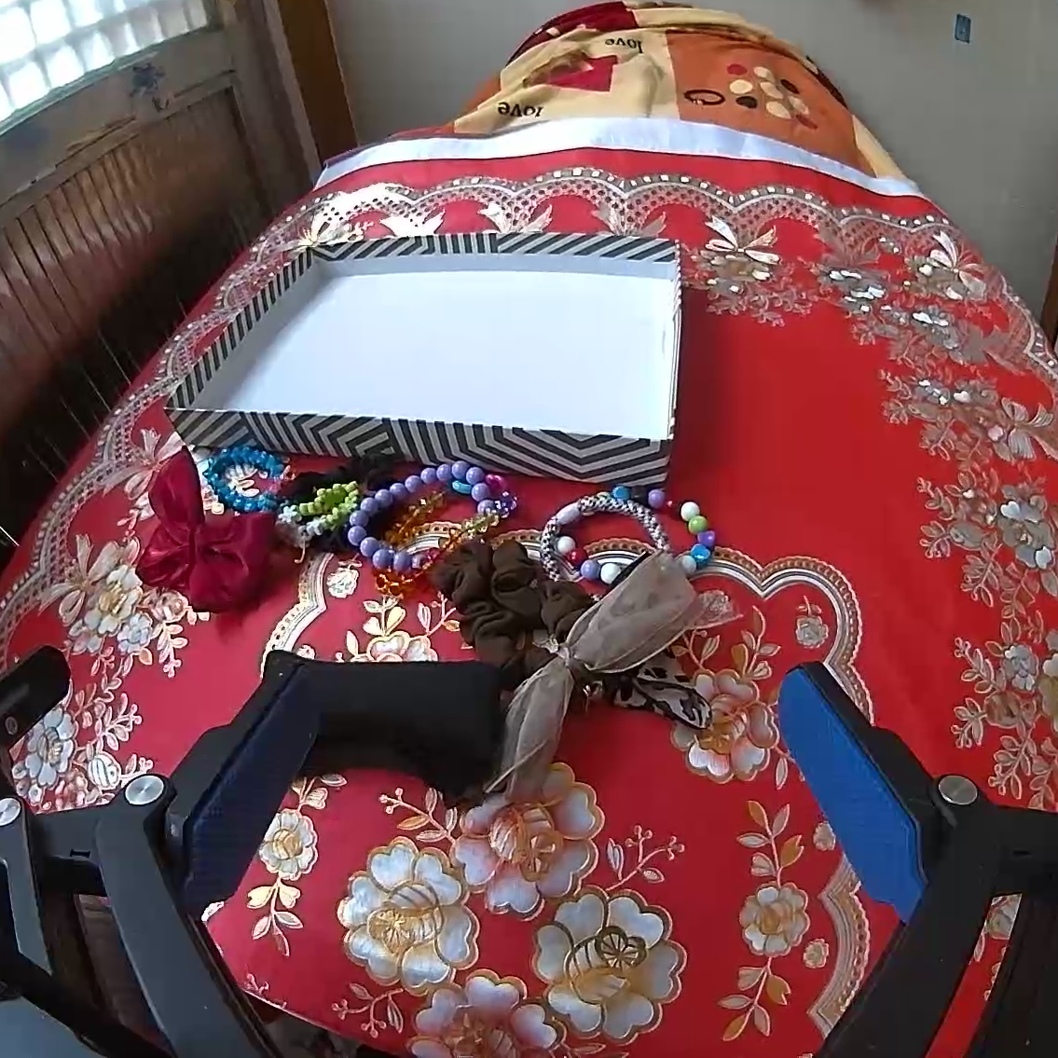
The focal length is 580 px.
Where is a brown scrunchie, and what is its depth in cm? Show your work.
Position in the image: (501, 597)
Opposite edges: (463, 636), (539, 569)
Size in the image = sqrt((539 - 463)^2 + (636 - 569)^2) = 101 px
True size: about 4.5 cm
Distance from the camera = focal length * true size / size in the image = 580 * 4.5 / 101 = 25.8 cm
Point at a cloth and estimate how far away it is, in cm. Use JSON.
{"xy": [911, 491], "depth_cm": 28.1}
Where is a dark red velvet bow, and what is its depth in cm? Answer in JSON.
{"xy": [212, 559], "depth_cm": 27.2}
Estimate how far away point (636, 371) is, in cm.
35.5
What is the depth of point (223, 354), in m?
0.379
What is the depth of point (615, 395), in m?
0.342
